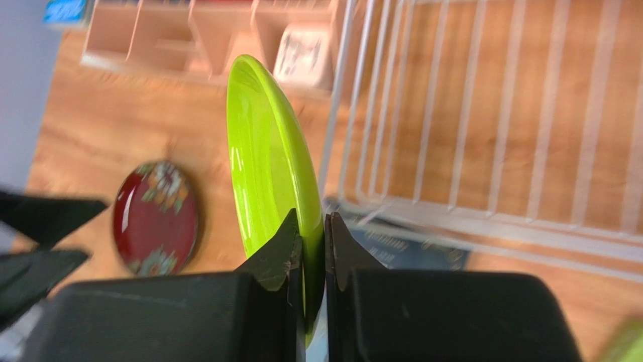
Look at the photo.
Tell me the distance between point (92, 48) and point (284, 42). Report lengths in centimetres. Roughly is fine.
roughly 26 cm
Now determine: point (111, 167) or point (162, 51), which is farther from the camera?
point (111, 167)
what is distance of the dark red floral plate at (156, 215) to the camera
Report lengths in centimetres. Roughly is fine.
roughly 44 cm
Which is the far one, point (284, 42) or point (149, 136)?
point (149, 136)
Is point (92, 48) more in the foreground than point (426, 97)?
no
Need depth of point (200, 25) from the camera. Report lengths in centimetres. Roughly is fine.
roughly 34 cm
